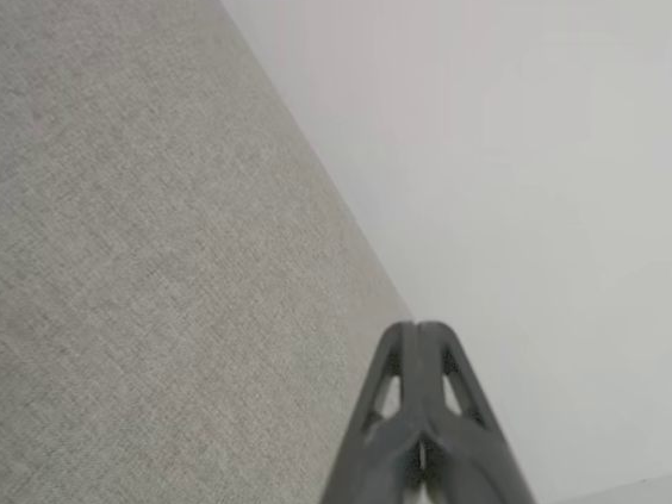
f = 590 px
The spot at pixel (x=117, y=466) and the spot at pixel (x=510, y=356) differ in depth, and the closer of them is the spot at pixel (x=117, y=466).
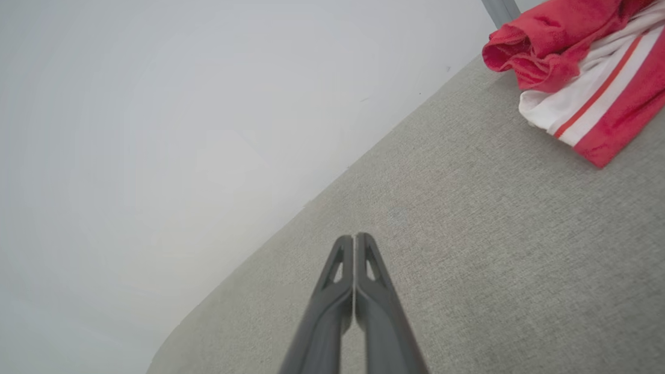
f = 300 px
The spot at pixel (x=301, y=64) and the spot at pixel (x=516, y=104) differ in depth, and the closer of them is the spot at pixel (x=516, y=104).
